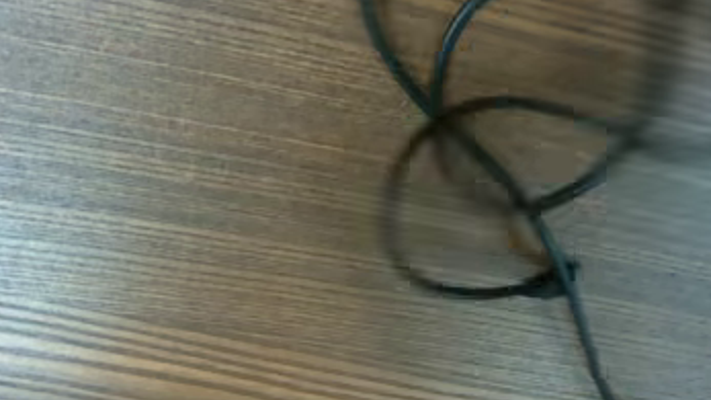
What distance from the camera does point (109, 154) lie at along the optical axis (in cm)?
19.6

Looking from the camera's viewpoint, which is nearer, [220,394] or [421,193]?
[421,193]

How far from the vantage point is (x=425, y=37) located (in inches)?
7.47

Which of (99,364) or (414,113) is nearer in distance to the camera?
(414,113)

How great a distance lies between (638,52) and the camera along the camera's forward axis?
0.196 metres

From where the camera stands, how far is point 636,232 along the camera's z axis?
22.1 centimetres

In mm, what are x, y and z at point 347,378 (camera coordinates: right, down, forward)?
(-3, 64, 235)

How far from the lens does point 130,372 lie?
8.94 inches

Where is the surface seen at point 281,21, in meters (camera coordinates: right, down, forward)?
(-0.020, -0.049, 0.185)

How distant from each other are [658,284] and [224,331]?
0.150 m

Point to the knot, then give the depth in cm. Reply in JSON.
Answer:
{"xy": [509, 193], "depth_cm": 21.1}

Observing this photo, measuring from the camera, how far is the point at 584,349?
0.782 ft

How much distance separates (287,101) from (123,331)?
97 millimetres

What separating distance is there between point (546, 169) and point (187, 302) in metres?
0.123

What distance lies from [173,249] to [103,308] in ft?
0.109

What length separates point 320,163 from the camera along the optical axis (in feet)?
0.663

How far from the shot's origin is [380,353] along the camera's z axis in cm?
23.2

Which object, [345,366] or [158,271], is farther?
[345,366]
